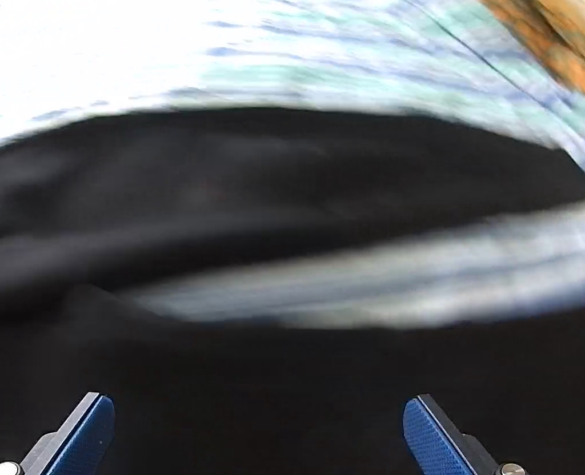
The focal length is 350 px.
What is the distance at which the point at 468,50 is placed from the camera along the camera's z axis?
681 mm

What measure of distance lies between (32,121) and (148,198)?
0.16m

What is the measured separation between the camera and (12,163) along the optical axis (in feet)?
0.59

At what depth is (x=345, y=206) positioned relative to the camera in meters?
0.19

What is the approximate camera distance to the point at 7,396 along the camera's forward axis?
0.309ft

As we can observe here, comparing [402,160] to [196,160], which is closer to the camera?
[196,160]

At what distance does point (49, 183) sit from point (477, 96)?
535 millimetres

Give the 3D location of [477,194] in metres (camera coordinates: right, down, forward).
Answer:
(0.139, -0.036, 0.239)

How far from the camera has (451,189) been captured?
0.23m

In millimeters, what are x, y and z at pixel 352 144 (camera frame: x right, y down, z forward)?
(43, -68, 245)

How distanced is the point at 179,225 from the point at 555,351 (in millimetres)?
209

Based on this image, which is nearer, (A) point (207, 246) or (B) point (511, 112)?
(A) point (207, 246)

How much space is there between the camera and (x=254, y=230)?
166 millimetres

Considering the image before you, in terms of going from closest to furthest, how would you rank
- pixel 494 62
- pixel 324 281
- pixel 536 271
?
1. pixel 324 281
2. pixel 536 271
3. pixel 494 62

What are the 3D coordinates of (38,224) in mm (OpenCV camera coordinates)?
(-130, -12, 149)

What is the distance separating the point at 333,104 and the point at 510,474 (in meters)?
0.29

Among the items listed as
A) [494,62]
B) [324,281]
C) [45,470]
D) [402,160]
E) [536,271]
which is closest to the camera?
[45,470]

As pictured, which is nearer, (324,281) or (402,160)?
(324,281)

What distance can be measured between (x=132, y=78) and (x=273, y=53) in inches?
6.32

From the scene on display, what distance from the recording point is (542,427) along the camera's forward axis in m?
0.12

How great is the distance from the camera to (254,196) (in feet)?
0.60

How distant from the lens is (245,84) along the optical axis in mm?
285

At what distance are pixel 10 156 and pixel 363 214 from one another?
0.23 m
